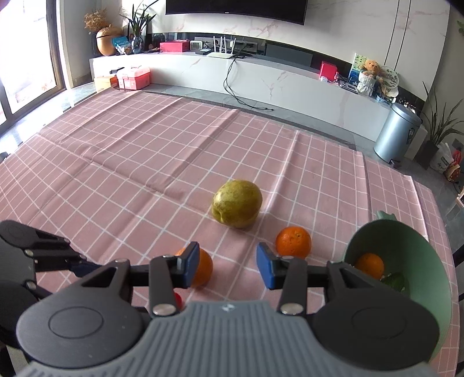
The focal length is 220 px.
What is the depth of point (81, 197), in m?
0.32
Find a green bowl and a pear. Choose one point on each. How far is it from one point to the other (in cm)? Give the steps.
Green bowl: pixel (405, 251), depth ≈ 22.9 cm
Pear: pixel (237, 202), depth ≈ 26.3 cm
Gap in the image plane ≈ 25.4 cm
Depth gap = 26.3 - 22.9 = 3.4 cm
Distance = √(gap in the image plane² + depth gap²) = √(25.4² + 3.4²) = 25.6 cm
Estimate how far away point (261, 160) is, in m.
0.41
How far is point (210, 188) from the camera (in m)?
0.35
